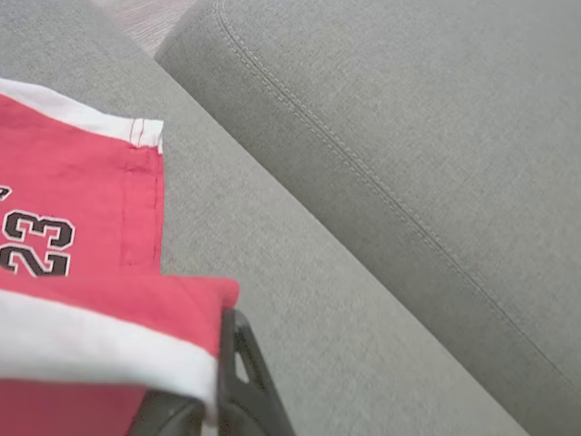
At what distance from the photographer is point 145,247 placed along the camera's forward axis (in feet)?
0.73

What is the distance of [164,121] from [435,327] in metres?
0.28

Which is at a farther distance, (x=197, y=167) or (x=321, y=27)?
(x=321, y=27)

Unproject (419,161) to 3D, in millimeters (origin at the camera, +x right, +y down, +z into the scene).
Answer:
(104, -44, 416)

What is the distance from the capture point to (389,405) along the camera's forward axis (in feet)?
0.85

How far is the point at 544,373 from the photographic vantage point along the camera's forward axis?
1.340 feet

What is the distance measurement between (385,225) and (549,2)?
421mm

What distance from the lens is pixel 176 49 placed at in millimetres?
430

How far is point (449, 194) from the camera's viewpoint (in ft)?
1.36

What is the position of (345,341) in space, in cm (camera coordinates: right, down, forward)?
(3.2, 7.2, 26.7)

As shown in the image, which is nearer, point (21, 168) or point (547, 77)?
point (21, 168)

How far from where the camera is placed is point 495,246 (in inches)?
16.24

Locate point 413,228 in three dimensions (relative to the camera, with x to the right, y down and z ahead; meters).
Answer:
(0.100, 0.010, 0.405)

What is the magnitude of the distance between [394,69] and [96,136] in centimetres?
28.9

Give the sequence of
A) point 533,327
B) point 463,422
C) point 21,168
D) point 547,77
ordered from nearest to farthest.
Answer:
point 21,168 < point 463,422 < point 533,327 < point 547,77

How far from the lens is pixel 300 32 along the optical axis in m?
0.43

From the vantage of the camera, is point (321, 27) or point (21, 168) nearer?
point (21, 168)

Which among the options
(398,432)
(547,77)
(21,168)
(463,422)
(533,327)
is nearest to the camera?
(21,168)

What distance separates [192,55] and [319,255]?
9.19 inches

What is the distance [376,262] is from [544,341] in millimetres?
150

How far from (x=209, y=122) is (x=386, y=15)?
244 millimetres

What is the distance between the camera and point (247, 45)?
41.3 centimetres

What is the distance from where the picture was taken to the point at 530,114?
0.49 meters
